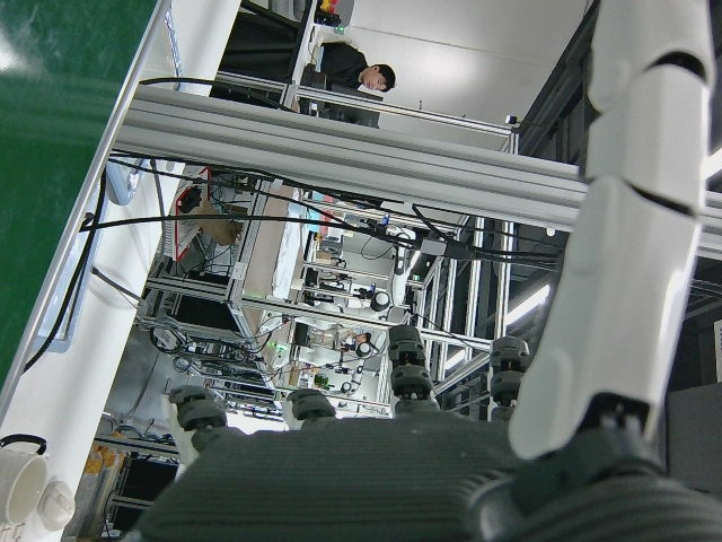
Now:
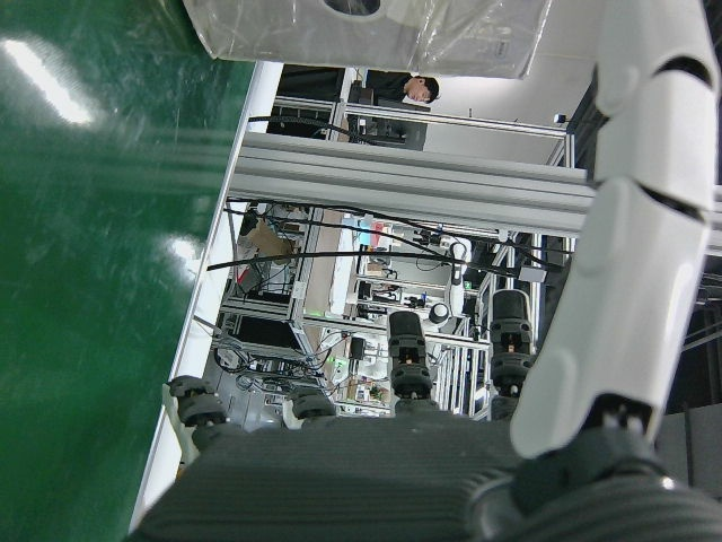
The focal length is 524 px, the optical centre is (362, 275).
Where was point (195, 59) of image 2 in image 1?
out of view
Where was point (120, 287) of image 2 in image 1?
out of view
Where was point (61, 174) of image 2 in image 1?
out of view
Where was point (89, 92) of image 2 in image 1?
out of view
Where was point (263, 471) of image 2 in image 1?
on the gripper
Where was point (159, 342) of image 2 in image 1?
[16, 278]
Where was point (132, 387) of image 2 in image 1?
out of view
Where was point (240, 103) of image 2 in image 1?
[135, 46]
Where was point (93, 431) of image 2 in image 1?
out of view
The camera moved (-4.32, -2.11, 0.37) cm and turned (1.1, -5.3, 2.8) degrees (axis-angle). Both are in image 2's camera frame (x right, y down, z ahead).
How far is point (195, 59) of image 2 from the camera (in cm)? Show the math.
In image 1: out of view, so can't triangulate
Depth by eye ~ 27.4 cm
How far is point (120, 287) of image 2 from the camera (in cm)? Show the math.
In image 1: out of view, so can't triangulate
Depth by eye ~ 22.7 cm
